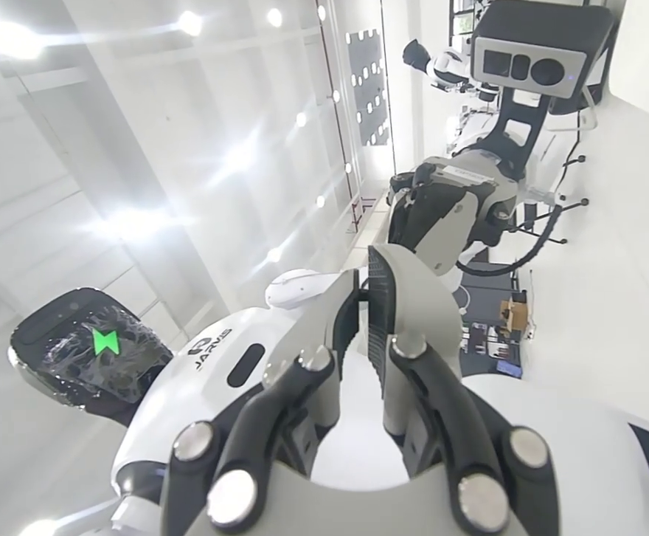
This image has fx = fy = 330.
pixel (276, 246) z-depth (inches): 231.8
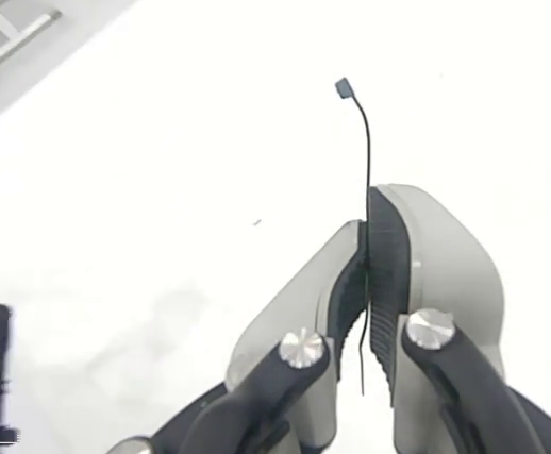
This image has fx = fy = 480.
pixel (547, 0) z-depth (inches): 15.0
